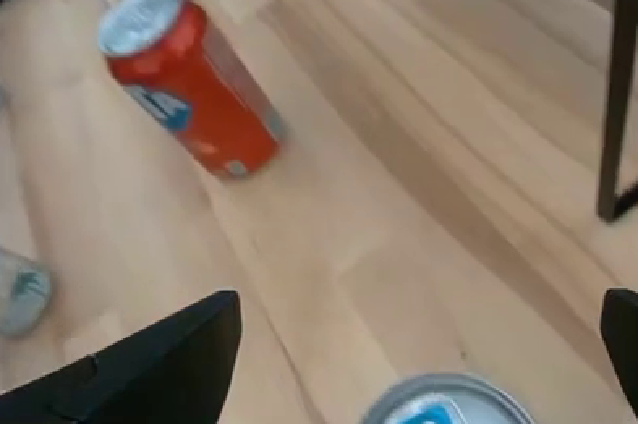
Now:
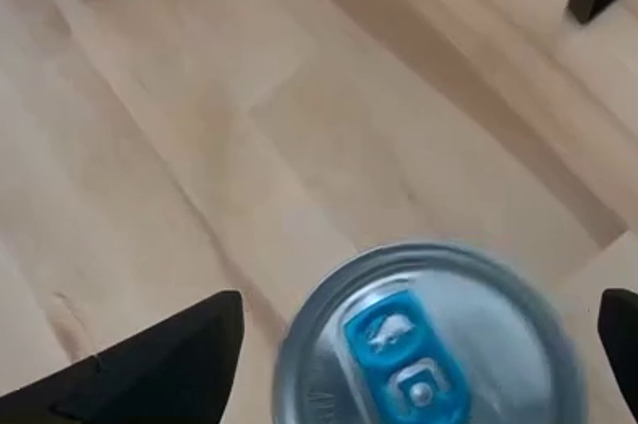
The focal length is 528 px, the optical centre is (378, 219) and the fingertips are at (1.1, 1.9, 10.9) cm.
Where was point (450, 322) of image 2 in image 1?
out of view
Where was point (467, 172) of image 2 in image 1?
[512, 338]
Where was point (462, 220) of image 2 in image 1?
[504, 378]
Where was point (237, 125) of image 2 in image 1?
[327, 287]
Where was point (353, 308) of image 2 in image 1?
[405, 414]
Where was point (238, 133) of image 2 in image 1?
[327, 294]
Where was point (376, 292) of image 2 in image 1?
[421, 405]
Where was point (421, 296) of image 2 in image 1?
[451, 411]
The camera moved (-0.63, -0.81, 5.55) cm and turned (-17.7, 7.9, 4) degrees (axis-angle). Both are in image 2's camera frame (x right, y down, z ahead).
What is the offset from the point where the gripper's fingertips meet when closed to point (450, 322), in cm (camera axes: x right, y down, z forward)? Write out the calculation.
Same point in image 1: out of view, so can't triangulate
Depth by eye ≈ 8.8 cm
Right of the camera = (x - centre x) · depth / focal length = (450 - 378) · 8.8 / 528 = 1.2 cm
Down from the camera = (y - centre y) · depth / focal length = (322 - 219) · 8.8 / 528 = 1.7 cm
Offset = (right, down, depth) - fingertips = (1.2, 1.7, 8.8) - (1.1, 1.9, 10.9) = (0.1, -0.2, -2.1) cm
Would the fingertips close on that exact spot? yes
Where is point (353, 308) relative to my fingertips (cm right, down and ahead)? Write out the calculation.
Same point in image 1: (405, 414)
Lens distortion: small
Without the rotation = (405, 414) rotated by (17.7, -7.9, -4) degrees = (339, 243)
Parallax in y = 243 - 308 = -65 px
Pixels from centre = 243 - 219 = 24 px
Depth = (focal length · move down - pixels from centre · move ahead) / parallax = (528 · (-0.81) - 24 · 5.55) / (-65) = (-427.68 - 133.2) / (-65) = -560.88 / (-65) = 8.6 cm
Right of the camera = (x - centre x) · depth / focal length = (353 - 378) · 8.6 / 528 = -0.4 cm
Down from the camera = (y - centre y) · depth / focal length = (308 - 219) · 8.6 / 528 = 1.4 cm
Offset = (right, down, depth) - fingertips = (-0.4, 1.4, 8.6) - (1.1, 1.9, 10.9) = (-1.5, -0.5, -2.3) cm
Would the fingertips close on that exact spot? maybe
